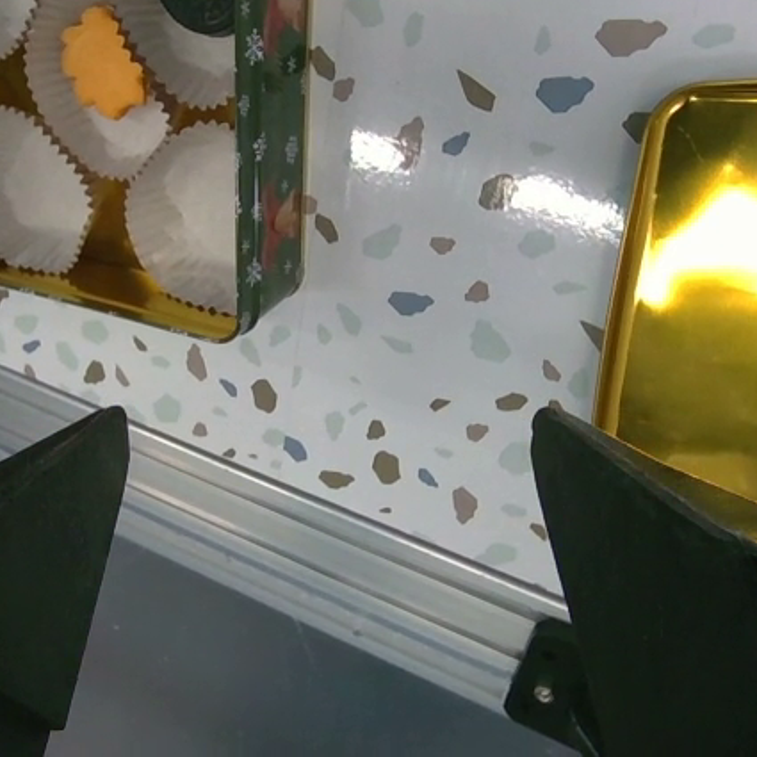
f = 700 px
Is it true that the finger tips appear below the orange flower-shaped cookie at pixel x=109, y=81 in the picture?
Yes.
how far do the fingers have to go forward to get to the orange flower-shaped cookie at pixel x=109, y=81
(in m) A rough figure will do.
Something like 0.19 metres.
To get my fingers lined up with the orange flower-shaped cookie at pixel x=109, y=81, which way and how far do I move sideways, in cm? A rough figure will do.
9 centimetres to the left, more or less.
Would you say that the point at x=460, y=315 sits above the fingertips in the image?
Yes.
